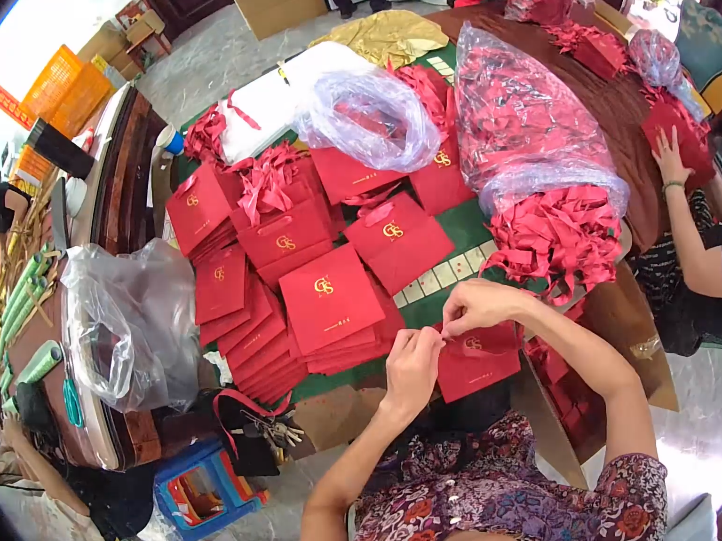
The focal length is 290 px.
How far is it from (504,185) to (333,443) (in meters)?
0.523

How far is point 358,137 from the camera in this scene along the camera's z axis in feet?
1.400

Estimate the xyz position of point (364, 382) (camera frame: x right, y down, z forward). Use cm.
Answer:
(0.4, 19.2, 47.5)

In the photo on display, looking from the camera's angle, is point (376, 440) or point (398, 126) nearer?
point (376, 440)

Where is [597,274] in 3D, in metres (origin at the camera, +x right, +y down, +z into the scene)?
(0.425, 0.009, 0.394)

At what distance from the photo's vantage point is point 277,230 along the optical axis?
1.516 ft

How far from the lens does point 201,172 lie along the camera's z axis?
49.5cm

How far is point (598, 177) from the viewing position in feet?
1.076

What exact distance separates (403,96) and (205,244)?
17.78 inches

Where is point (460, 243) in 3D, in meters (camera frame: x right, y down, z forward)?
(0.173, -0.046, 0.485)

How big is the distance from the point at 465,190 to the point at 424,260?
0.155 metres

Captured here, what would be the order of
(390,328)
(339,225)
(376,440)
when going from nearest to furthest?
1. (376,440)
2. (390,328)
3. (339,225)

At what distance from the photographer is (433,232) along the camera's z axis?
1.619ft

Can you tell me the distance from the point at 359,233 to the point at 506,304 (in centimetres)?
26.8

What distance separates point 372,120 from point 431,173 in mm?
141

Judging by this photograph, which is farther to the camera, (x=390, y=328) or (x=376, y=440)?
(x=390, y=328)

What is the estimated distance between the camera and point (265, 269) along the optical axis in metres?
0.488

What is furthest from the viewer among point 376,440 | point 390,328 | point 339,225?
point 339,225

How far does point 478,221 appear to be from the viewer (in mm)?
476

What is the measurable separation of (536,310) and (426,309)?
0.208 metres

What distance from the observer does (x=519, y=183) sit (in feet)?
1.214

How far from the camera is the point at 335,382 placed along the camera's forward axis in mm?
475
